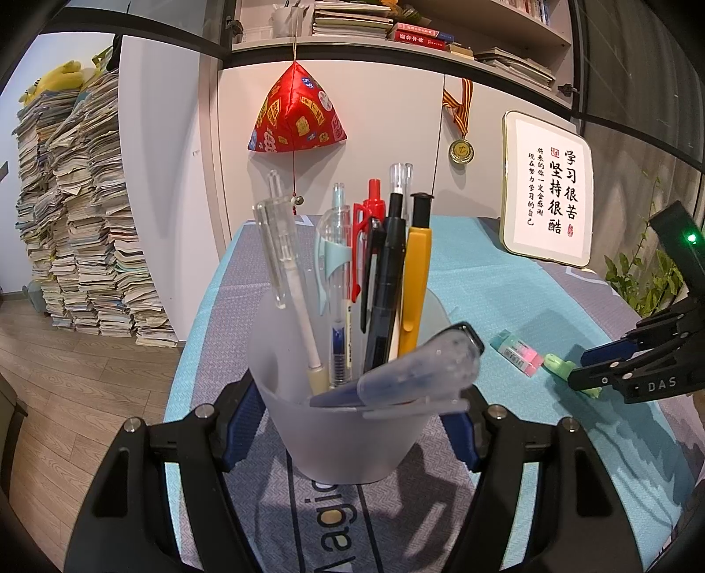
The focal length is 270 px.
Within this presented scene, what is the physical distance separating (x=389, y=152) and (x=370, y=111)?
4.32 inches

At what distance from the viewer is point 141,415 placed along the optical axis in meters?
0.557

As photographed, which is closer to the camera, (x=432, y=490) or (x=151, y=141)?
(x=432, y=490)

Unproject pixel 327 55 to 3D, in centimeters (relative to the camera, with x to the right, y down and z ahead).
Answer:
(-5.8, -50.8, 42.7)

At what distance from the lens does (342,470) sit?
100 millimetres

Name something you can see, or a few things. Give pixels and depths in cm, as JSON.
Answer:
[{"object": "striped ribbon", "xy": [460, 116], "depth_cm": 52.1}, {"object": "white framed calligraphy board", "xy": [549, 194], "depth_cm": 33.0}, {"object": "red pyramid-shaped fabric ornament", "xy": [296, 113], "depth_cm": 36.7}]

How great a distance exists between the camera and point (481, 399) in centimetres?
8.2

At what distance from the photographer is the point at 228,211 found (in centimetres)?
60.0

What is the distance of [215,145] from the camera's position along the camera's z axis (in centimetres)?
49.7

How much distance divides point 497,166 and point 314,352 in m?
0.744

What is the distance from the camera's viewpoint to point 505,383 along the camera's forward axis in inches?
6.93

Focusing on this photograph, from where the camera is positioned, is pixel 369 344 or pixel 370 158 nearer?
pixel 369 344

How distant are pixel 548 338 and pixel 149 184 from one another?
76.5 centimetres

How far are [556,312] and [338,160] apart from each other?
52.8 cm

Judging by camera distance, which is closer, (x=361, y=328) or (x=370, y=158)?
(x=361, y=328)

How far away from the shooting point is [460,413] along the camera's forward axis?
3.05 inches

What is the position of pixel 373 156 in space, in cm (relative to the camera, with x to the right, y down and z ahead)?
(4.4, -30.4, 57.3)

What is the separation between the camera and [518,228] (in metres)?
0.348
